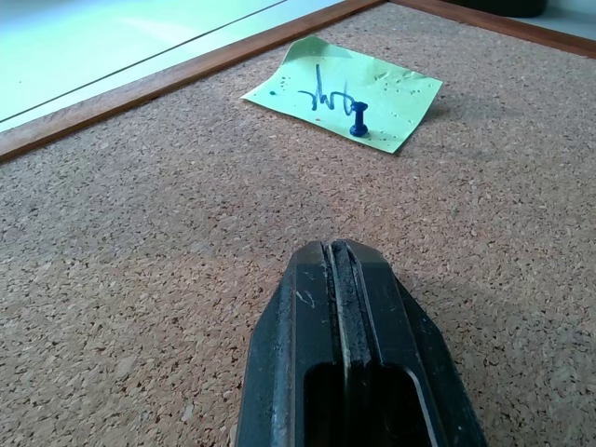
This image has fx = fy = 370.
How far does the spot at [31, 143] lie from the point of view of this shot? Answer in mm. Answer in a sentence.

The estimated depth of the spot at [31, 143] from the camera is 150 mm.

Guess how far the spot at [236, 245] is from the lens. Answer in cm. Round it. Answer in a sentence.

The spot at [236, 245] has a depth from the camera of 12 cm.

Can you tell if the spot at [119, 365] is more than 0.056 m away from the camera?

Yes

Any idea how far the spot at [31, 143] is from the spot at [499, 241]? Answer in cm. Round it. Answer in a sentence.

In the real scene, the spot at [31, 143] and the spot at [499, 241] are separated by 18 cm, point to point.

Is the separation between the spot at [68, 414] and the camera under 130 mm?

Yes

